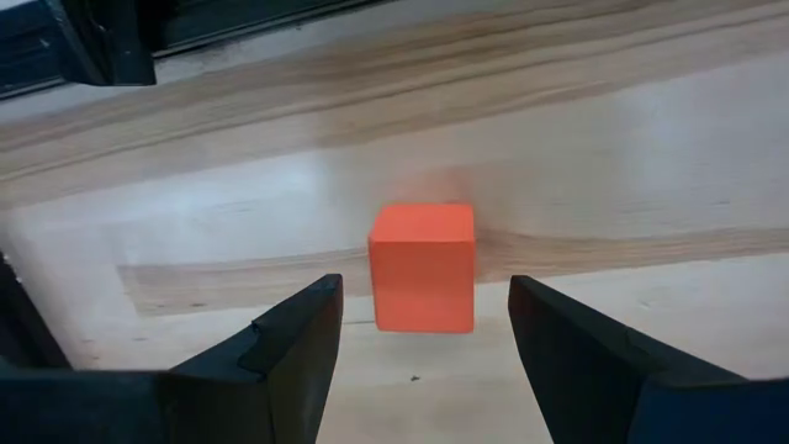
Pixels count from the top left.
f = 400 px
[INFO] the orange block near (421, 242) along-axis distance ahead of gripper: 0.007 metres
